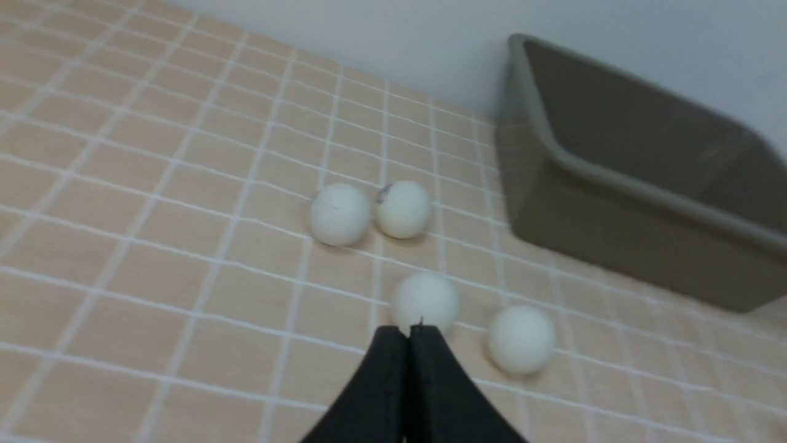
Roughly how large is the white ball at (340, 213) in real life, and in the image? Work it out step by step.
Physical size ~ 3.8 cm
Edges: (340, 183), (340, 245)
Apparent size = 245 - 183 = 62 px
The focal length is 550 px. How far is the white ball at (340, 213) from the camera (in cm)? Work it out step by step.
Depth = focal length * physical size / apparent size = 550 * 3.8 / 62 = 33.7 cm
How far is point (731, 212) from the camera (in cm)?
55.6
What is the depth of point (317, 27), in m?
0.540
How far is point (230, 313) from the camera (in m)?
0.288
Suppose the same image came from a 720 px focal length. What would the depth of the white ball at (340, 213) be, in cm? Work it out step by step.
Depth = focal length * physical size / apparent size = 720 * 3.8 / 62 = 44.1 cm
